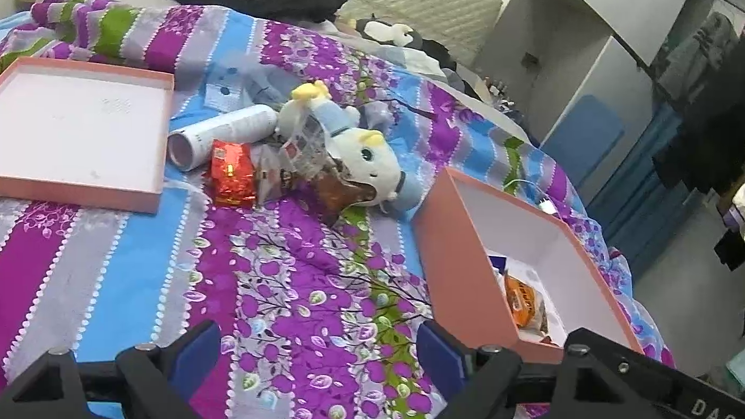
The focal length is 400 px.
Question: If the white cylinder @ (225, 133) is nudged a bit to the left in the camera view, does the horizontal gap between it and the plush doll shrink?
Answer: no

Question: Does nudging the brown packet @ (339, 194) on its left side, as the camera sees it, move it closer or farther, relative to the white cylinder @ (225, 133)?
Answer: farther

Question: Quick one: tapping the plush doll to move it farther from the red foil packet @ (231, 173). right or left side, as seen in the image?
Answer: left

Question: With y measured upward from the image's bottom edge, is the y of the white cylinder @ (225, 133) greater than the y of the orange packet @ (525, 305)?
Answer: yes

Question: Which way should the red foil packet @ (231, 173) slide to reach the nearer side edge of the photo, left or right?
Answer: left

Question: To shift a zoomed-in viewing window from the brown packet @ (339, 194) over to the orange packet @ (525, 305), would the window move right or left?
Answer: right

